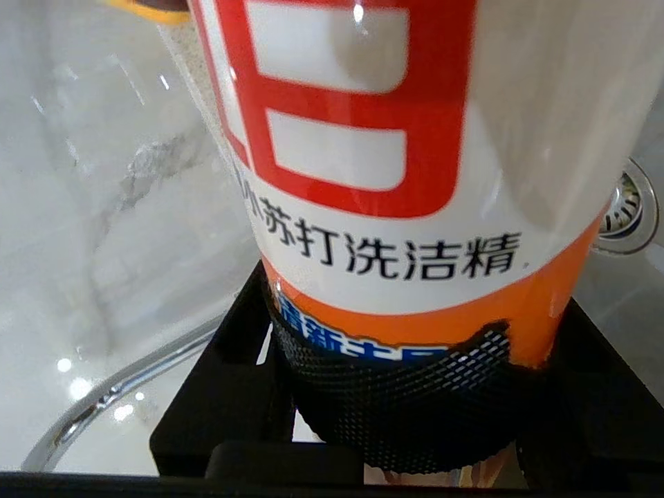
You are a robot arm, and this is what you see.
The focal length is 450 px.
Q: Which one is more distant from the lens: the point at x=90, y=343 or the point at x=54, y=78?
A: point at x=90, y=343
Q: What's the camera's distance to the point at x=16, y=450 in inches?
A: 18.7
Q: Using depth, how far is the point at x=44, y=283 from the point at x=171, y=94 in inches?
A: 8.8
Q: Estimate the real-world distance between the point at x=90, y=343 and the point at x=16, y=450. Report lengths in inches.
A: 5.1
Q: How far is the point at x=186, y=284 from where the picture was taken in inches?
A: 19.4
